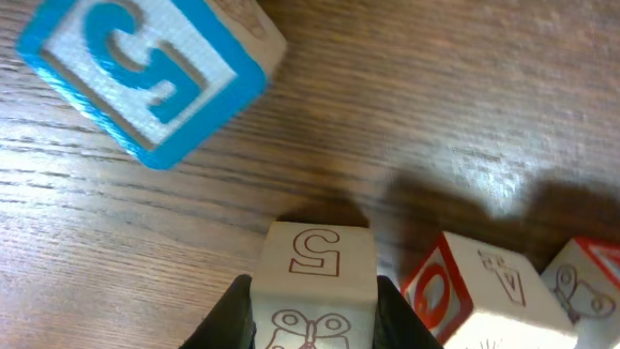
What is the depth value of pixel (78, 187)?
10.6 cm.
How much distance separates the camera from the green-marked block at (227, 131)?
Not in view.
